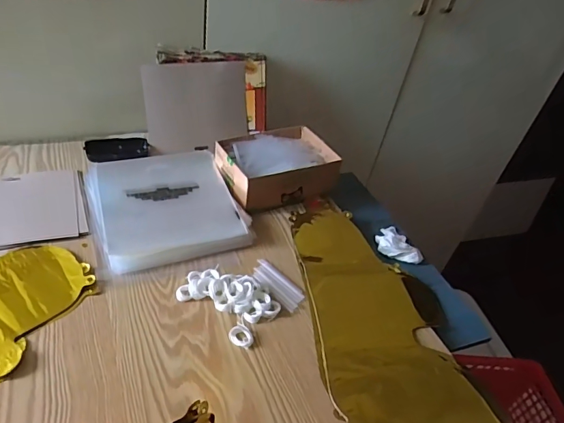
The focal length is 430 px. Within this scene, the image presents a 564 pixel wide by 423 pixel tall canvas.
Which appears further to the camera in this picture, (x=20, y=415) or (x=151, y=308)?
(x=151, y=308)

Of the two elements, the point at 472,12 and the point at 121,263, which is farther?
the point at 472,12

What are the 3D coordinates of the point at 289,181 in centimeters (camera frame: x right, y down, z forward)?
(1.1, -5.0, 72.6)

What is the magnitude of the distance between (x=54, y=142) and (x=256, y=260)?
49.4cm

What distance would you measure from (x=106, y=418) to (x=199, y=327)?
0.491 feet

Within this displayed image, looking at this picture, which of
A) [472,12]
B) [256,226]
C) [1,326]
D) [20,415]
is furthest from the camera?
[472,12]

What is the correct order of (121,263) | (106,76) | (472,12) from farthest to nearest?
(472,12)
(106,76)
(121,263)

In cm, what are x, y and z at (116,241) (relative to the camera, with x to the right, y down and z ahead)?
(-24.0, 4.4, 60.0)

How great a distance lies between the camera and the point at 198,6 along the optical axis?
78.2 centimetres

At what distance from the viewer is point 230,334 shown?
52.3cm

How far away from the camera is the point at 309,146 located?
0.807 metres

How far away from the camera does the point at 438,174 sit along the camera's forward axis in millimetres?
1393

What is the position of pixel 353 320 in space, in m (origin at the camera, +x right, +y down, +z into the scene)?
(0.093, 0.145, 0.570)

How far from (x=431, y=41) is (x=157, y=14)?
64.1cm

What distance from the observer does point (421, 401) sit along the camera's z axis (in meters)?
0.504

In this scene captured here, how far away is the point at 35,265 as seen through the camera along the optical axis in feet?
1.830

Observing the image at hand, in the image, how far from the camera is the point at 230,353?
1.665 ft

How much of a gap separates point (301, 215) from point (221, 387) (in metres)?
0.340

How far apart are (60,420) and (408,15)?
96.0cm

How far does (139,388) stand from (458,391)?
377 millimetres

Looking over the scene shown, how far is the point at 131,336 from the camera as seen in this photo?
0.503 m

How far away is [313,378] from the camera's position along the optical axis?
19.72 inches

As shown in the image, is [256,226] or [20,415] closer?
[20,415]
